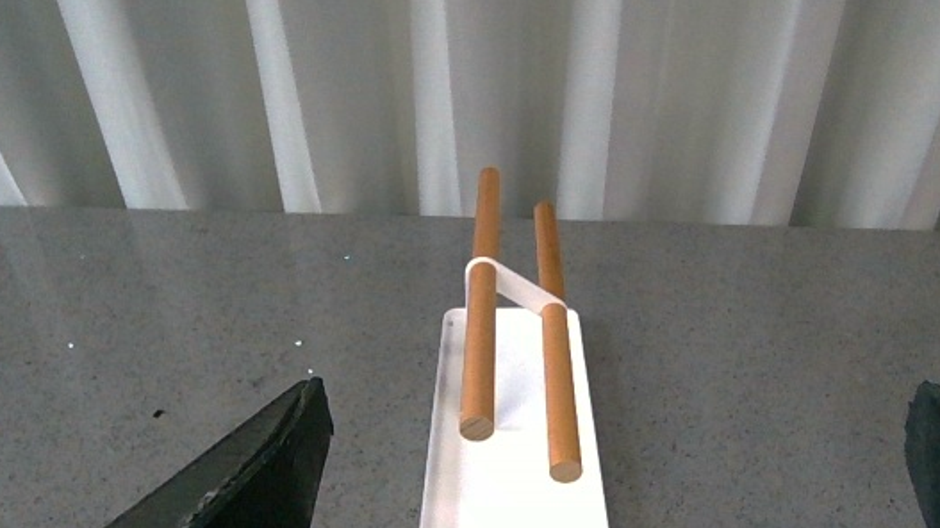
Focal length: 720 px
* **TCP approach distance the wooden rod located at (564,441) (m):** 0.16
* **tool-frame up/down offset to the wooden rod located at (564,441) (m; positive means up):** -0.16
